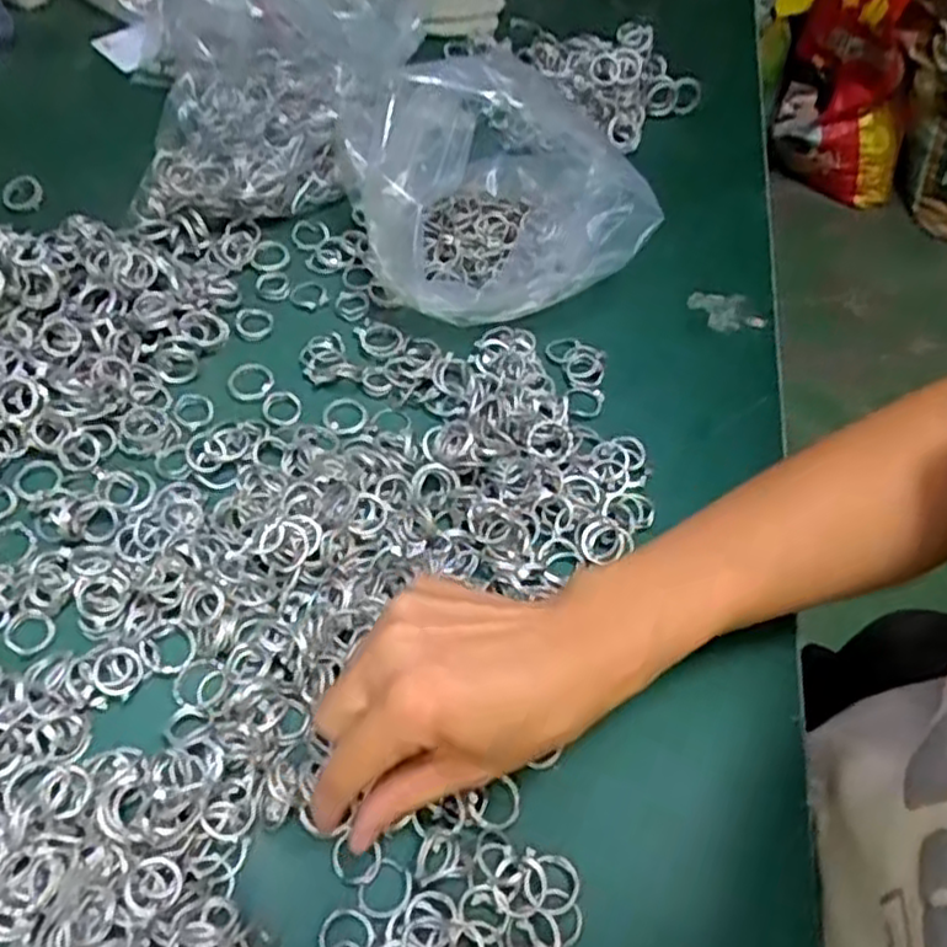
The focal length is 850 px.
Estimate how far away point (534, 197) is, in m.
0.422
